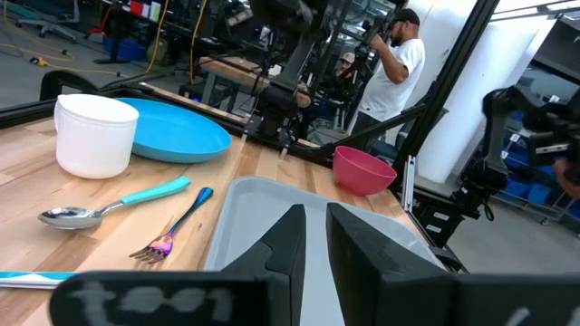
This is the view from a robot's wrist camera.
(1) how far away is the teal-handled spoon at (63, 217) from the camera in this shot
Measure in m.
Solution: 0.284 metres
(2) Compute the real length of the mug at (95, 119). Measure in m.
Solution: 0.116 metres
(3) How far does the tray at (260, 198) lie from the point of view of this shot? Measure in m.
Solution: 0.492 metres
